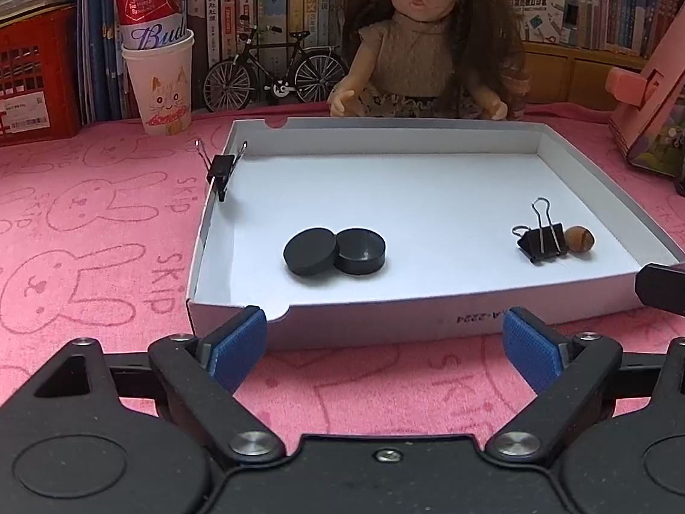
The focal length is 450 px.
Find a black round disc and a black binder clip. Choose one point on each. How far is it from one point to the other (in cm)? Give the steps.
Black round disc: at (362, 250), depth ≈ 27.5 cm
Black binder clip: at (542, 244), depth ≈ 30.3 cm
Gap in the image plane ≈ 12.5 cm
Depth gap = 30.3 - 27.5 = 2.8 cm
Straight-line distance = √(gap in the image plane² + depth gap²) = √(12.5² + 2.8²) = 12.8 cm
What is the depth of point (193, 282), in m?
0.205
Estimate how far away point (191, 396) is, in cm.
7.0
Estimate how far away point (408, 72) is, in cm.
45.8
